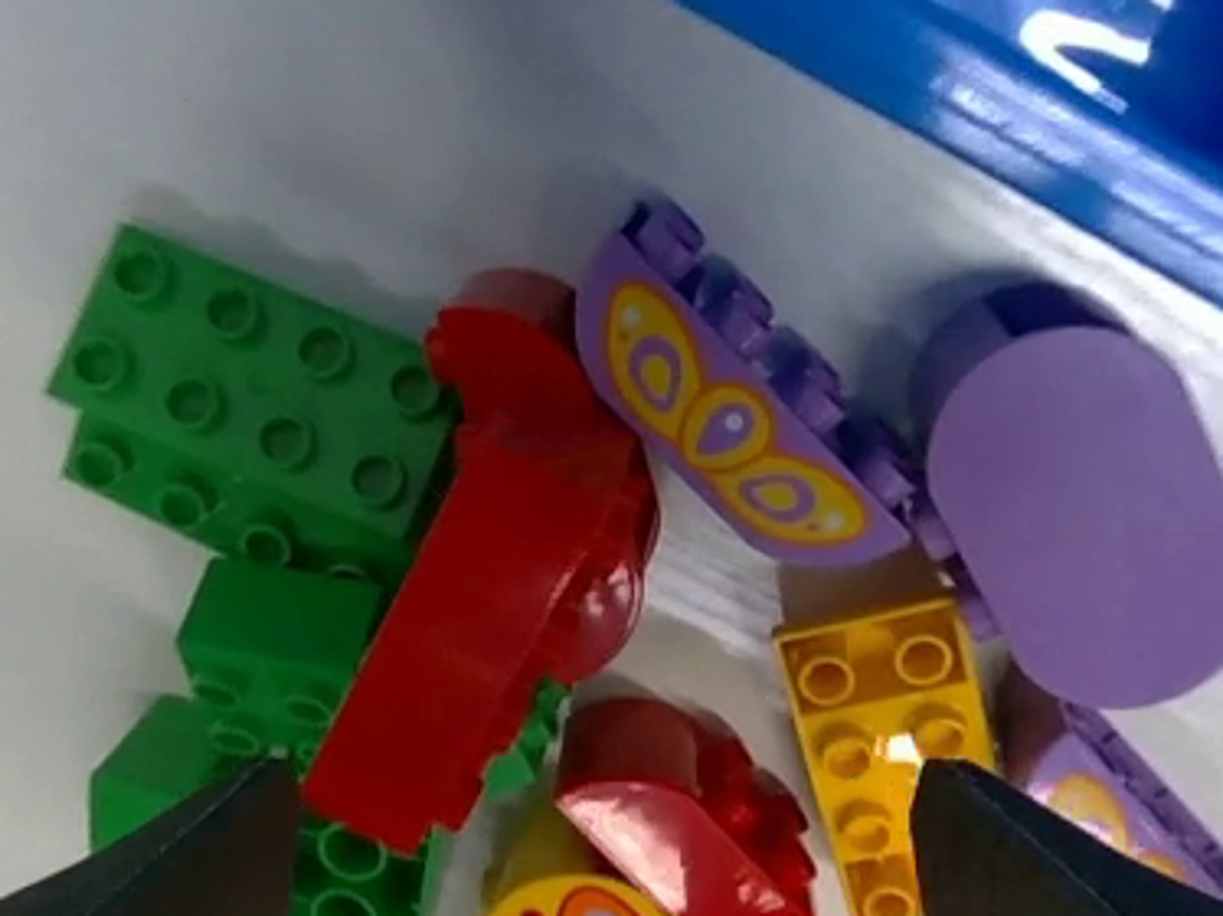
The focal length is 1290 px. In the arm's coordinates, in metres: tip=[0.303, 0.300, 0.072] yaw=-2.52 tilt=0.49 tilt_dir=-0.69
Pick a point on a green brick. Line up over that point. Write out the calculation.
Green brick: pixel (243, 400)
Going straight down, the gripper lands at: (657, 576)
Gap right in the picture ≈ -0.069 m
Gap up in the picture ≈ 0.026 m
Picture right, in the arm's axes = (cos(yaw), sin(yaw)) = (cos(-2.52), sin(-2.52)) = (-0.813, -0.582)
Picture up, in the arm's axes = (-sin(yaw), cos(yaw)) = (0.582, -0.813)
Move = gap right × picture right + gap up × picture up = -0.069 × (-0.813, -0.582) + 0.026 × (0.582, -0.813) = (0.071, 0.019) m
Target = tip + move = (0.303, 0.300) + (0.071, 0.019) = (0.374, 0.319) m
Distance to move = √(0.071² + 0.019²) = 0.073 m
Lined up to begin with (within 0.02 m)? 0.073 ≥ 0.02, so no
